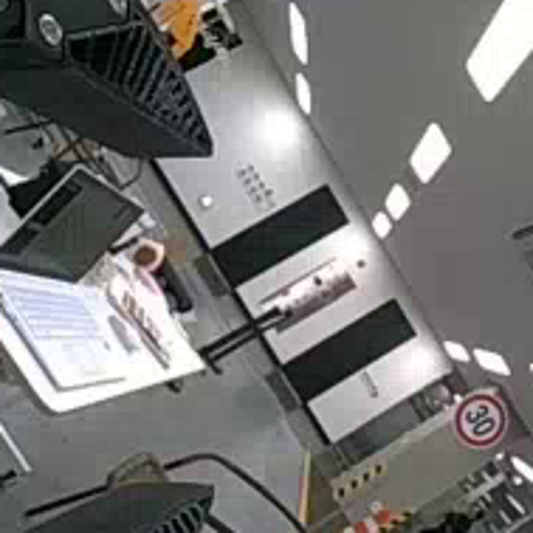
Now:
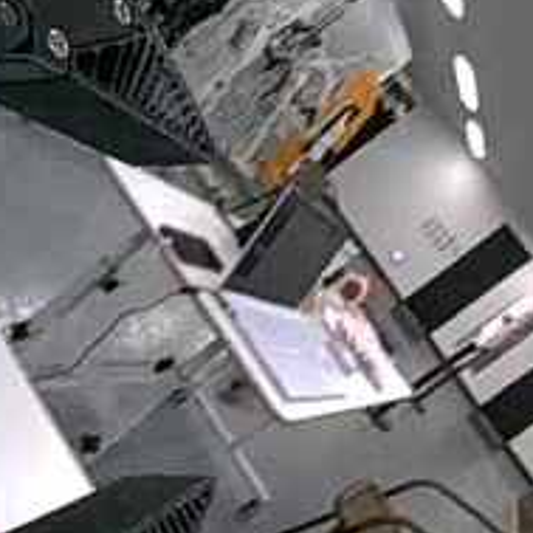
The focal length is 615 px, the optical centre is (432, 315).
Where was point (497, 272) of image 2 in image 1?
[313, 232]
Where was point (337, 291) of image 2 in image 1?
[127, 258]
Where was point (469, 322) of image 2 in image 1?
[279, 279]
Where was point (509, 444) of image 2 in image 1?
[307, 404]
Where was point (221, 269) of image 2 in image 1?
out of view
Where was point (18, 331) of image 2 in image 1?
out of view
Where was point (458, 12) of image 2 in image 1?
out of view
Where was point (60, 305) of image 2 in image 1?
out of view
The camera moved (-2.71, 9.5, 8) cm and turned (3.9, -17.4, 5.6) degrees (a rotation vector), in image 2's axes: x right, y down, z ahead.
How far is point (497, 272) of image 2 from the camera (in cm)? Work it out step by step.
In image 1: (313, 232)
Lens distortion: small
Without the rotation = (313, 232) rotated by (-3.9, 17.4, -5.6) degrees = (496, 278)
Shift in y = 278 - 272 = 6 px, too small to triangulate
Depth ≈ 930.6 cm
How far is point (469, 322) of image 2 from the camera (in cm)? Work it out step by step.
In image 1: (279, 279)
Lens distortion: small
Without the rotation = (279, 279) rotated by (-3.9, 17.4, -5.6) degrees = (468, 327)
Shift in y = 327 - 322 = 5 px, too small to triangulate
Depth ≈ 931.8 cm
